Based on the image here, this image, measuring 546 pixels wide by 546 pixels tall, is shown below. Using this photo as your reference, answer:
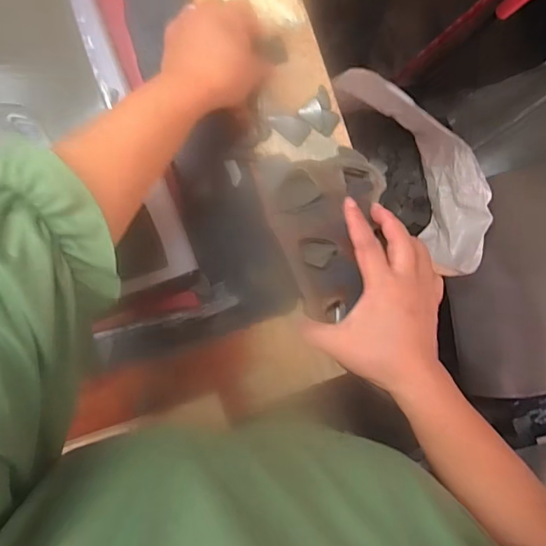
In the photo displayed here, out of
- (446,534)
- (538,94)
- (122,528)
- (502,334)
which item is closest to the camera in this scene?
(122,528)

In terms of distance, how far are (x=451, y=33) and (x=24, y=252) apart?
1.322m

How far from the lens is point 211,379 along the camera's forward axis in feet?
1.508

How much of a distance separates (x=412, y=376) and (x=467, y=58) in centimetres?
119.5

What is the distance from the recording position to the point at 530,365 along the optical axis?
118.8cm

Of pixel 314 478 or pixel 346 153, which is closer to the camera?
pixel 314 478

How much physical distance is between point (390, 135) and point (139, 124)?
2.703 feet

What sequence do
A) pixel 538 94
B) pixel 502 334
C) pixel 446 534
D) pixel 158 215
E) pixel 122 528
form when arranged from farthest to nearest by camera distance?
pixel 502 334, pixel 538 94, pixel 158 215, pixel 446 534, pixel 122 528

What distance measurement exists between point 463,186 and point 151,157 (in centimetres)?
73.6

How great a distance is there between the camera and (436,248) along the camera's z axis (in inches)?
39.26

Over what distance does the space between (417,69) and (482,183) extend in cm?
56.8

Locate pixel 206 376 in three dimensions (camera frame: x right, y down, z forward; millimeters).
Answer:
(-63, 101, 460)

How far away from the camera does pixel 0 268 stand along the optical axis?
23.6 cm

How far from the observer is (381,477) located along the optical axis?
0.987ft

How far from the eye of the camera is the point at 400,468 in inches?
12.25

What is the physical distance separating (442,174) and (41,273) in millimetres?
860

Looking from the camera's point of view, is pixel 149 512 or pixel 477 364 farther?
pixel 477 364

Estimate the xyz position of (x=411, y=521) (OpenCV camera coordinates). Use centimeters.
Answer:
(8.3, 14.7, 26.9)

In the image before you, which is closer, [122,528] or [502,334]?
[122,528]

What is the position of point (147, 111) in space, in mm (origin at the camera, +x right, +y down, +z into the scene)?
(-83, -109, 311)

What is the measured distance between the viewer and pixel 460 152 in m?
0.826

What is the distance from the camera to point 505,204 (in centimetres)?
112.5

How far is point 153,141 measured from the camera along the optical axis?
1.047 ft
